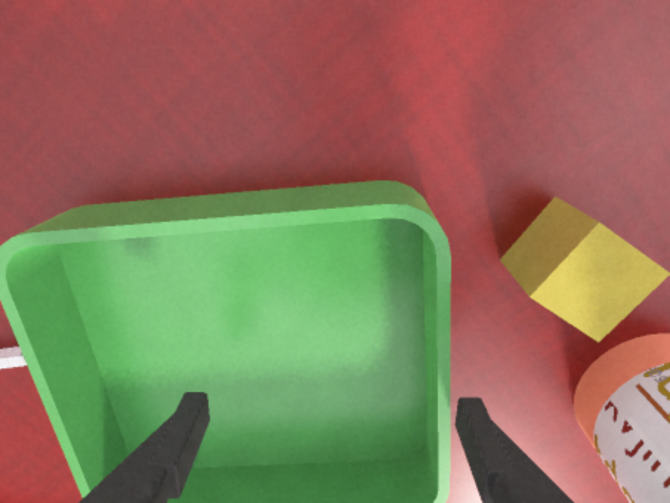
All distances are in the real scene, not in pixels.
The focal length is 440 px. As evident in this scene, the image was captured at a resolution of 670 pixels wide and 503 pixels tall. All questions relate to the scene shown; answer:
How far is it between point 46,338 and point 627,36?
0.192m

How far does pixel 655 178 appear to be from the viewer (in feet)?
0.441

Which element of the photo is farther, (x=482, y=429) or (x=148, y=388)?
(x=148, y=388)

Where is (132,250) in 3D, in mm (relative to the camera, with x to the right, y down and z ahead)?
(-67, 0, 145)

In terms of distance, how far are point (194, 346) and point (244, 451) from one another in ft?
0.169

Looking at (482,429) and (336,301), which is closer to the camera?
(482,429)

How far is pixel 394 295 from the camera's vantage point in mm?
149

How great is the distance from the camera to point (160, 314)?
15.4 cm

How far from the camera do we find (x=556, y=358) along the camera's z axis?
159 millimetres

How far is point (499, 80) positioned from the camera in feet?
0.411

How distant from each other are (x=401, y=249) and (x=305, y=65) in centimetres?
6.3

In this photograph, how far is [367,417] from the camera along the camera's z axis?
16.8 centimetres

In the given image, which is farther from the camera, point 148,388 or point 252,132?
point 148,388

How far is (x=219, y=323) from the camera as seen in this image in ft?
0.508

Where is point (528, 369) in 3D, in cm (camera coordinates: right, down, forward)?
(7.1, 4.3, 16.1)

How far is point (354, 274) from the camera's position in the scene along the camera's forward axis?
146 millimetres

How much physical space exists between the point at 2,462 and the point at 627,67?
0.892 ft

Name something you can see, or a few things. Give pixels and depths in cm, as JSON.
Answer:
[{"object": "block", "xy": [581, 269], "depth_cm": 11.8}, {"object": "tray", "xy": [253, 339], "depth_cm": 15.7}]
